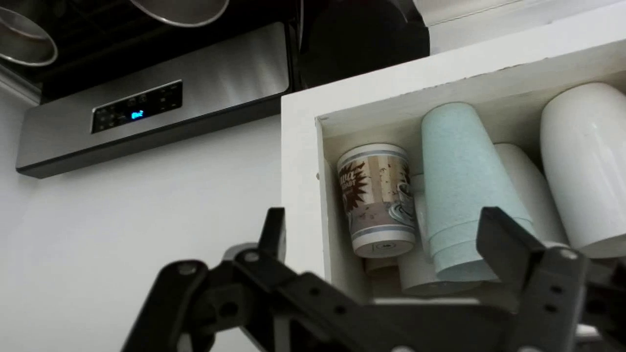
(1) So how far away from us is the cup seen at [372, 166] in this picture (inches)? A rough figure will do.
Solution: 16
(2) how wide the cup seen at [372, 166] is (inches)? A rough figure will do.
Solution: 3
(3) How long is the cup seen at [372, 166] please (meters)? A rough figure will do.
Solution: 0.14
